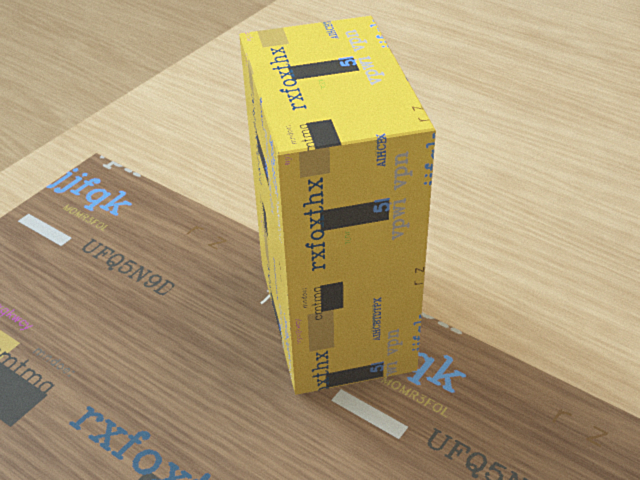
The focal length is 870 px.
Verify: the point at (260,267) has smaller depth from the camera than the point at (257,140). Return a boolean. False
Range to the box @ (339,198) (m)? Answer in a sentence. The range from the camera to the box @ (339,198) is 0.347 meters.
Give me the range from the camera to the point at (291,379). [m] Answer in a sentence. Measured from the camera, the point at (291,379) is 0.431 meters away.
